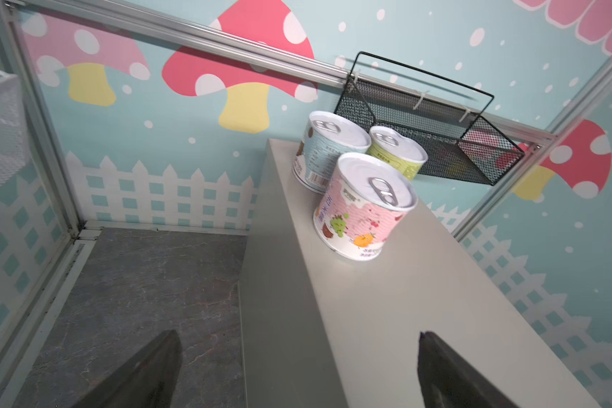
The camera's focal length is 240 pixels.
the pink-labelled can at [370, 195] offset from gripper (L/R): Right 5.9 centimetres
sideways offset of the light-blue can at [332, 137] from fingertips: Right 3.9 centimetres
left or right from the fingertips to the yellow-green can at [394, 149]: Right
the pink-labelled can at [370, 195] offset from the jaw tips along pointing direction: 11.0 centimetres
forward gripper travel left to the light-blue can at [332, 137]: 19.1 centimetres
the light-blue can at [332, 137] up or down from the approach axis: Up
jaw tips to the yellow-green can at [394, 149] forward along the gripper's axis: 21.6 centimetres
